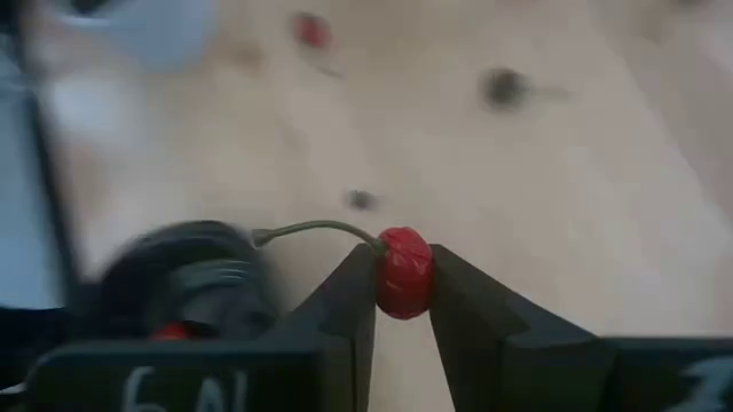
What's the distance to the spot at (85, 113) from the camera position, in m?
roughly 0.352 meters

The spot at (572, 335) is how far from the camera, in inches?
roughly 2.3 inches

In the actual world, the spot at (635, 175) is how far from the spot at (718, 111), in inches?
roughly 2.6 inches

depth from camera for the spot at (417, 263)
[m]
roughly 0.097 meters

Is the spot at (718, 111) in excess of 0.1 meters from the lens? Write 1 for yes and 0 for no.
1

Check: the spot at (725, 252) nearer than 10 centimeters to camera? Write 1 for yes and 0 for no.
0

